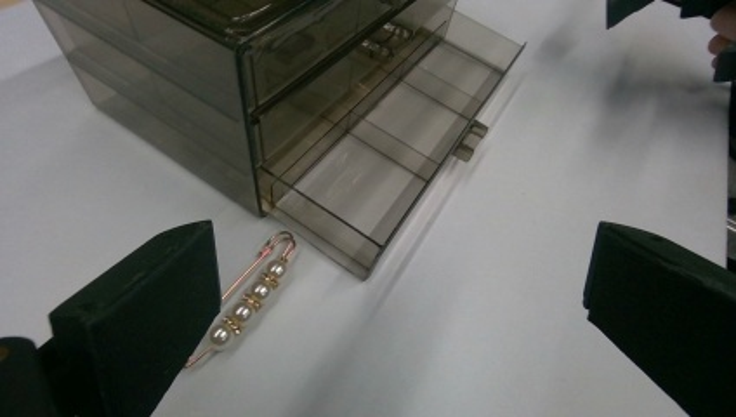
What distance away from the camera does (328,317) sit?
0.182 m

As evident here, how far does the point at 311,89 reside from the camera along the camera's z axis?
0.177 metres

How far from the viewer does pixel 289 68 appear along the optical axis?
5.97 inches

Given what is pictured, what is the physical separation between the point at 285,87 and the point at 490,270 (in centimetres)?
14.4

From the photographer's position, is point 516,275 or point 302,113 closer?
point 302,113

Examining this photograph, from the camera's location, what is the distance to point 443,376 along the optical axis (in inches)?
6.91

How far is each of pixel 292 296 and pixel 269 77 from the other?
0.332 feet

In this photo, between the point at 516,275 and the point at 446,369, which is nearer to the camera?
the point at 446,369

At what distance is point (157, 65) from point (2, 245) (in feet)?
0.381

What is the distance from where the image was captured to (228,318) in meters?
0.165

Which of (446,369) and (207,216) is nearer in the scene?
(446,369)

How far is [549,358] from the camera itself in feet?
0.618

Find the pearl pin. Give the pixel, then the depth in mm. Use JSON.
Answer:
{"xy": [245, 306], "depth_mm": 168}

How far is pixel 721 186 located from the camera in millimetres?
281

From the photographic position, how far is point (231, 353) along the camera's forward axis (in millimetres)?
166

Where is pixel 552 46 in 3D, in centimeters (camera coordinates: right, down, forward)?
(17.4, -15.3, 35.2)

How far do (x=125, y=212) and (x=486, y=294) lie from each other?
194 mm

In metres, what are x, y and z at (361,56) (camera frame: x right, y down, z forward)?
(-0.004, -0.084, 0.206)
